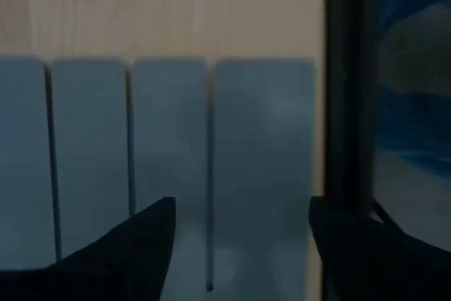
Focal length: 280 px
[request] so is the black frame rail near (346, 130) left of the tool tip or what
Yes or no?
[reply] No
[request] Along the approach direction, how far must the gripper still advance to reach the black frame rail near (346, 130)?
[reply] 1.9 cm
